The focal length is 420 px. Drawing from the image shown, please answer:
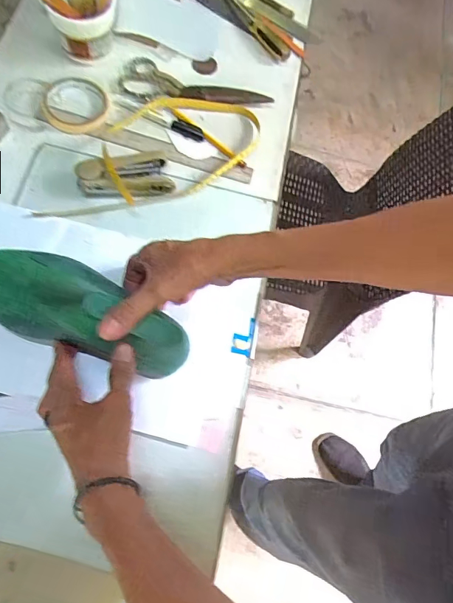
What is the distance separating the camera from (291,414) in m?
1.208

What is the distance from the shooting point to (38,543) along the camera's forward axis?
1.545 feet

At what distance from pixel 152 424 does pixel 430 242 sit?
0.332 meters

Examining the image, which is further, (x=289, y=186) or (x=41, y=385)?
(x=289, y=186)

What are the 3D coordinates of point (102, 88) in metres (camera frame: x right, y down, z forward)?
(-0.174, -0.298, 0.589)

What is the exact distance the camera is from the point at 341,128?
4.956ft

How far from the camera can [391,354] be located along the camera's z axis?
50.53 inches

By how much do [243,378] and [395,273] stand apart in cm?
22.8

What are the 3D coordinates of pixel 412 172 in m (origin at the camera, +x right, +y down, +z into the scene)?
(0.381, -0.264, 0.865)

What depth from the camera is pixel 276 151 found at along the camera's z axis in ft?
1.995

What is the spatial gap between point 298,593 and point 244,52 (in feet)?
4.128

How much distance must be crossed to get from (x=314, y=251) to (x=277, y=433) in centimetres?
92.0

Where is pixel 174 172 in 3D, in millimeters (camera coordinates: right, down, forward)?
(-70, -173, 566)

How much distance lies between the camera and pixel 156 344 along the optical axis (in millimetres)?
409

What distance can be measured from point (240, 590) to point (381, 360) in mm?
746

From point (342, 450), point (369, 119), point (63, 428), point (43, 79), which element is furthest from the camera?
point (369, 119)

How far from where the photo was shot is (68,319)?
0.417 meters

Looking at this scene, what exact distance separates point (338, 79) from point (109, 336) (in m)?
1.507

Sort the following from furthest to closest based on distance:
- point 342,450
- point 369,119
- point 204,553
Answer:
point 369,119 → point 342,450 → point 204,553

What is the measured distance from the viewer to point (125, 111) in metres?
0.581

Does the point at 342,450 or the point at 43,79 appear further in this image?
the point at 342,450

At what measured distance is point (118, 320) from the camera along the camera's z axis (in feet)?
1.283

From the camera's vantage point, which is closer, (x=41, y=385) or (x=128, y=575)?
(x=128, y=575)
